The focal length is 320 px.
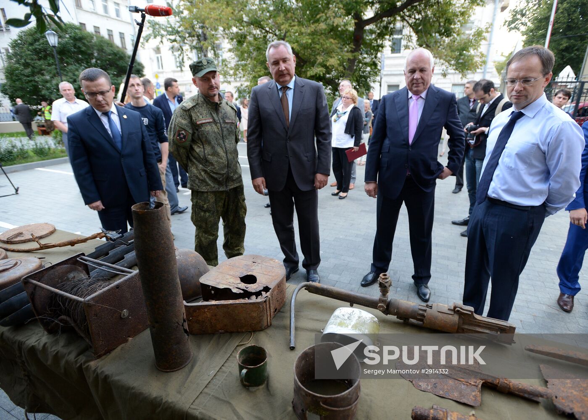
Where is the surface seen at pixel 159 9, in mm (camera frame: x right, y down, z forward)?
(-1250, -1856, 2988)

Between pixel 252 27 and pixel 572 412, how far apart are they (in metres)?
13.8

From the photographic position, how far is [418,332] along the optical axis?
149 cm

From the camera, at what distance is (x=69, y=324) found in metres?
1.48

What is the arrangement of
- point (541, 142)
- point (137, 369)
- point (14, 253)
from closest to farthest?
1. point (137, 369)
2. point (541, 142)
3. point (14, 253)

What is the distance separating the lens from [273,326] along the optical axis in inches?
61.1

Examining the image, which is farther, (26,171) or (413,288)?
(26,171)

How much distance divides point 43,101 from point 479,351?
22716 mm

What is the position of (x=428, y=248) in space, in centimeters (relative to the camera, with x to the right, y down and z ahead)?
(128, 36, 305)

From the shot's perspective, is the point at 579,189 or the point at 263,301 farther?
the point at 579,189

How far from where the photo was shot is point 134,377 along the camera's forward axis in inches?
50.7

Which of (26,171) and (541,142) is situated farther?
(26,171)

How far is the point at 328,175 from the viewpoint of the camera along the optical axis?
3.04 meters

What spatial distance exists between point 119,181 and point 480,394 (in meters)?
2.92

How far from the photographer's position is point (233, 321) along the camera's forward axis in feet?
4.88

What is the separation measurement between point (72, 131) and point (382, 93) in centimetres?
2257

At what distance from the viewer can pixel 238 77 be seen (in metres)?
13.7

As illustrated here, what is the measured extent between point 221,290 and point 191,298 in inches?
10.8

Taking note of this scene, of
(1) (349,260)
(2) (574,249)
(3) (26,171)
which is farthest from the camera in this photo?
(3) (26,171)

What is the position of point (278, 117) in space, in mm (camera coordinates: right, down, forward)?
(-139, -824, 2879)

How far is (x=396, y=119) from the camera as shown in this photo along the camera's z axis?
276 centimetres

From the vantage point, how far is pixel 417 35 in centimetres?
1281

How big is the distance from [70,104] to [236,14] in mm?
7893
